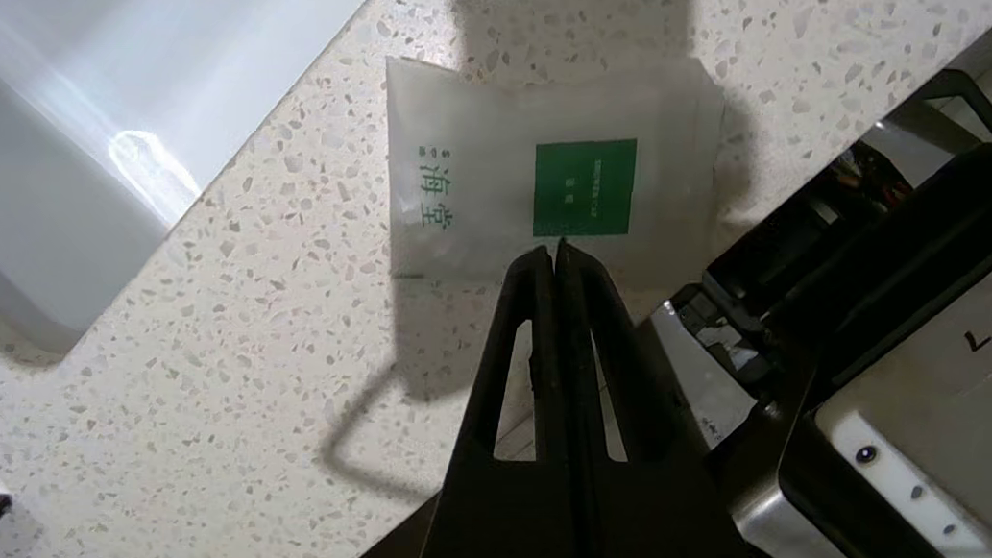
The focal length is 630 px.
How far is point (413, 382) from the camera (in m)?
0.217
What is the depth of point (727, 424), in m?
0.352
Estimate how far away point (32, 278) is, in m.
0.247
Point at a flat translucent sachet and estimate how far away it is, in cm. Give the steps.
Location: (550, 167)
Edge pixels: (390, 172), (711, 173)
Apparent size = sqrt((711 - 390)^2 + (173 - 172)^2) = 321 px
Real size: about 9.3 cm
Distance from the camera = focal length * real size / apparent size = 630 * 9.3 / 321 = 18.3 cm
